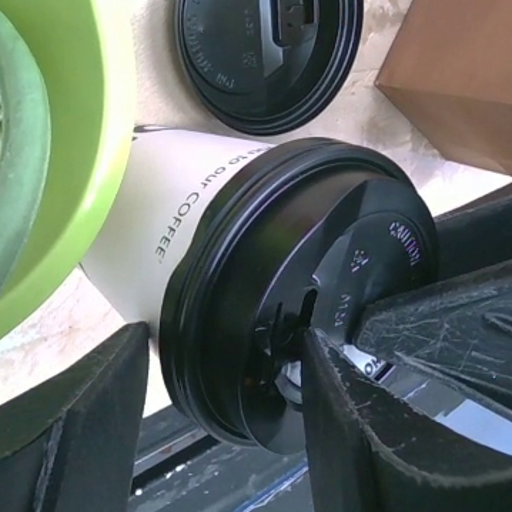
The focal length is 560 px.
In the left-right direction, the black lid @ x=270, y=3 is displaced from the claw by 0.017 m right.
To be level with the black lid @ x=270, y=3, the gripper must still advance 0.153 m.
